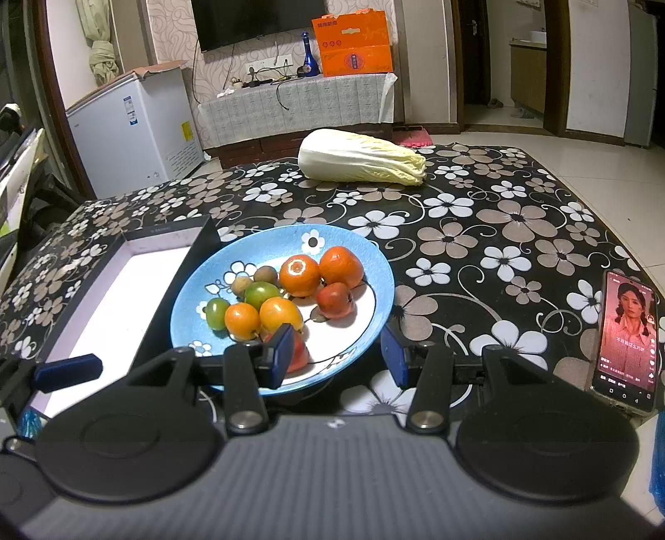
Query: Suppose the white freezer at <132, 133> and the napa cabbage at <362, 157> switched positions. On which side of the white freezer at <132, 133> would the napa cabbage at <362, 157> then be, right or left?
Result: left
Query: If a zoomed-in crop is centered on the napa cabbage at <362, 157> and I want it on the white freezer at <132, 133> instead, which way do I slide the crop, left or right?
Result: left
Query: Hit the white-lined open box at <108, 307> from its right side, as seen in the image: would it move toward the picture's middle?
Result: no
